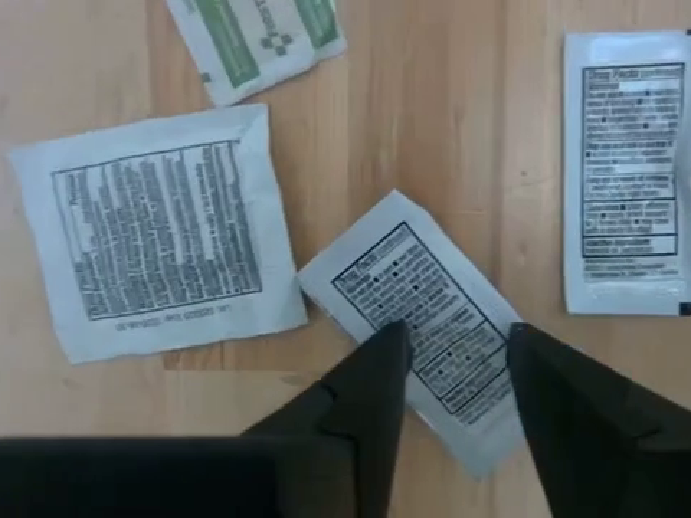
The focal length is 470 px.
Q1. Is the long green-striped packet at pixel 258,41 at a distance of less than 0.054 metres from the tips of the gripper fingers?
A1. no

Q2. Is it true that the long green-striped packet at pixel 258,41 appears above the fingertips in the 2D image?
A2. yes

